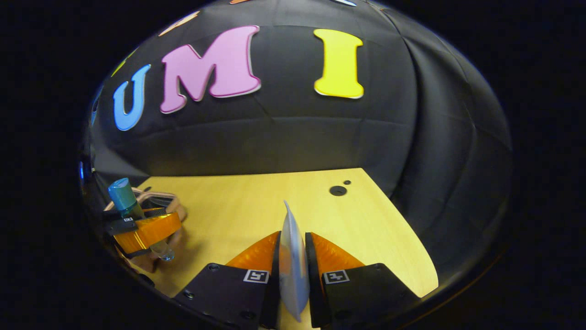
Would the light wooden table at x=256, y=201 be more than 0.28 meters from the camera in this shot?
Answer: yes
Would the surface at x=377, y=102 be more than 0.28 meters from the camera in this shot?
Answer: yes
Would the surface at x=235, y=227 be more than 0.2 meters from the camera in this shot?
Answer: yes
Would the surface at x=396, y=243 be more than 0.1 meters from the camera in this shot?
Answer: yes
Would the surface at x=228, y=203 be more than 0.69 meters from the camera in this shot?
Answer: no
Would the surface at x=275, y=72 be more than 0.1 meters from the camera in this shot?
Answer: yes
